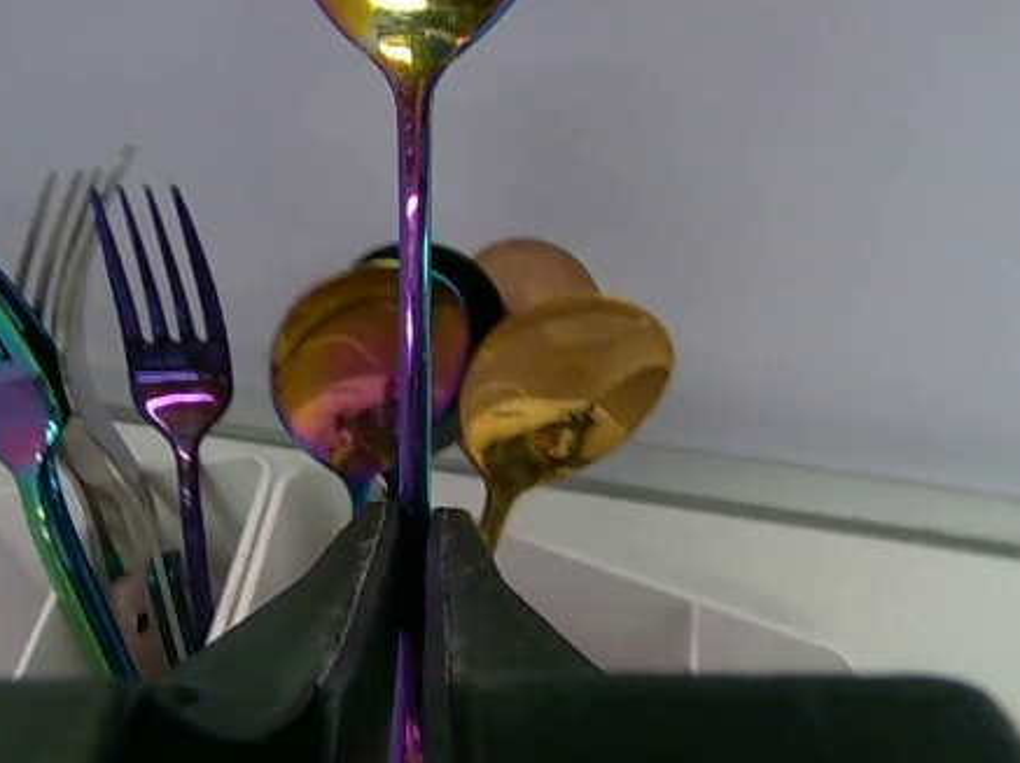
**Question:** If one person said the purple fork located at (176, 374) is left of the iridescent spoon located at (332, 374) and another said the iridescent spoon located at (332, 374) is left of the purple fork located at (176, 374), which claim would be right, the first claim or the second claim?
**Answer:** the first claim

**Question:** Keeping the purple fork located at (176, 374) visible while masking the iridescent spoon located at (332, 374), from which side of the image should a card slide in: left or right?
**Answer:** right

